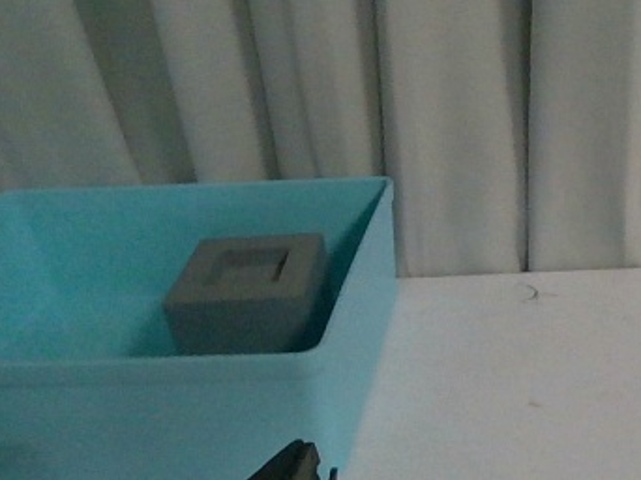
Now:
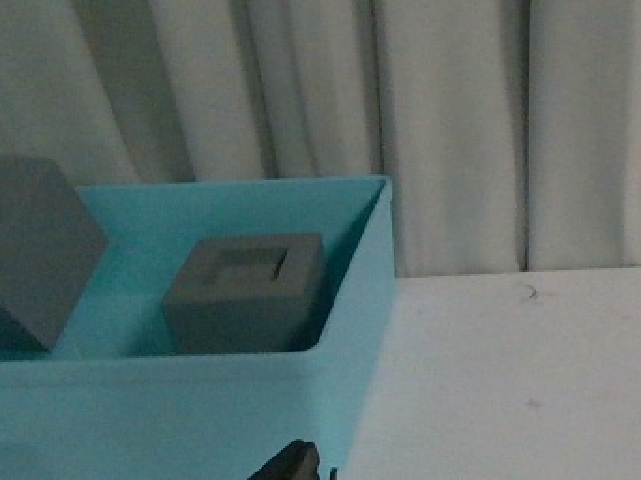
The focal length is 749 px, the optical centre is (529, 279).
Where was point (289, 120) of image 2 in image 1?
[291, 121]
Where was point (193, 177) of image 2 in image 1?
[195, 178]
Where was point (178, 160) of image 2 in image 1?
[180, 161]
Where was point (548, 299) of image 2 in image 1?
[549, 299]
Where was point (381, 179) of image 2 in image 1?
[382, 180]
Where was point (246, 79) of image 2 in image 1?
[248, 80]
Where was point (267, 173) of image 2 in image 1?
[268, 174]
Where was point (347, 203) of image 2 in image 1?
[349, 204]
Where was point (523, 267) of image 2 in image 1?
[524, 268]
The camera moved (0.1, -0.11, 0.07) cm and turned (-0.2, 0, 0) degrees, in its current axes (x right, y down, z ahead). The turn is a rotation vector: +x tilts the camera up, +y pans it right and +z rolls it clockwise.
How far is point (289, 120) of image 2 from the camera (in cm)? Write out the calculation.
In image 1: (291, 121)
Lens distortion: small
Corrected for the turn = (291, 121) rotated by (0.2, 0, 0) degrees = (291, 118)
Shift in x = 291 - 289 = 2 px, too small to triangulate
Depth ≈ 57.3 cm
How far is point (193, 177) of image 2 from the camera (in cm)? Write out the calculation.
In image 1: (195, 178)
Lens distortion: small
Corrected for the turn = (195, 178) rotated by (0.2, 0, 0) degrees = (195, 175)
Shift in x = 195 - 193 = 2 px, too small to triangulate
Depth ≈ 59.9 cm
